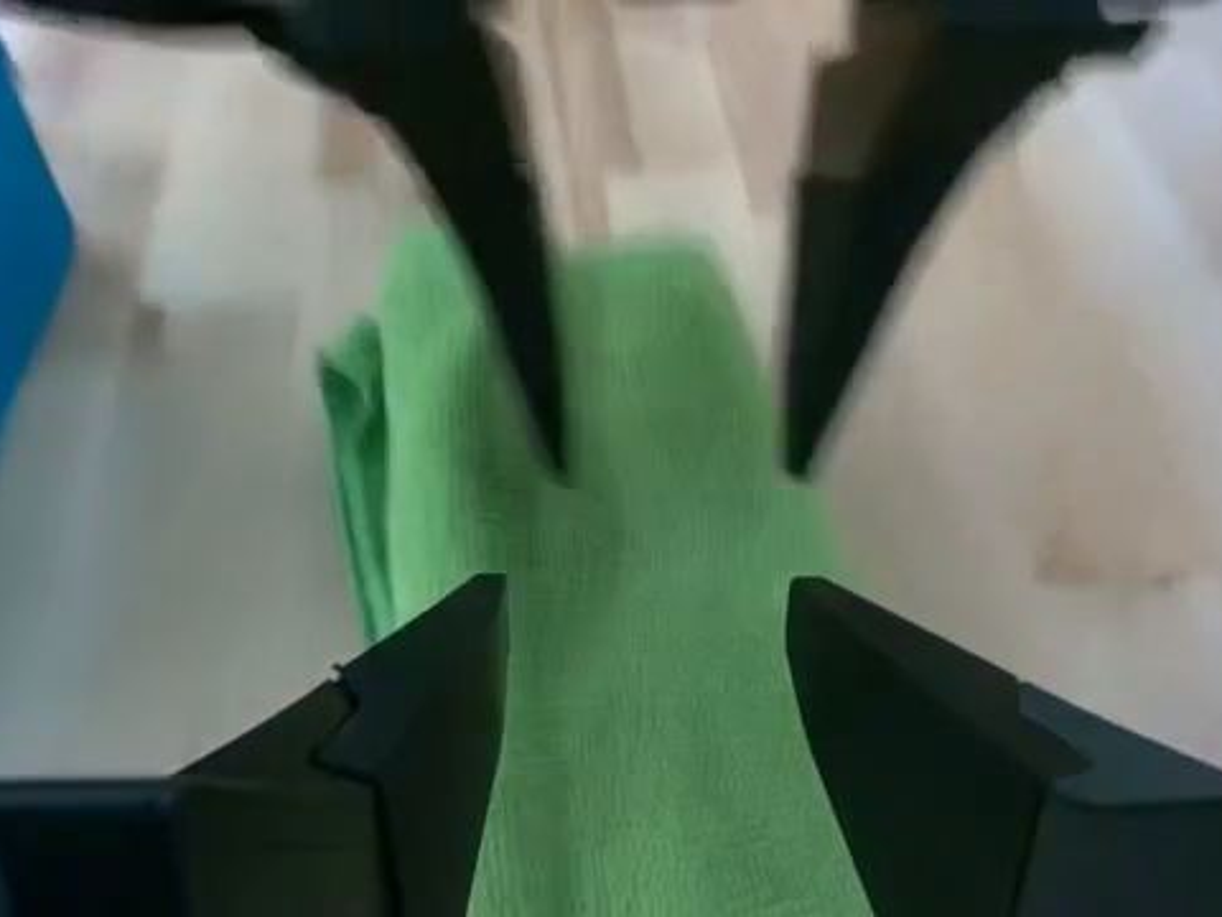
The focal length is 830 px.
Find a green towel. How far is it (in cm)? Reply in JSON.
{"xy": [660, 816], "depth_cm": 14.6}
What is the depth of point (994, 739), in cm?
6.3
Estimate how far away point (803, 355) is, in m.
0.131
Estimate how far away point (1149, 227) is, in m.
0.247
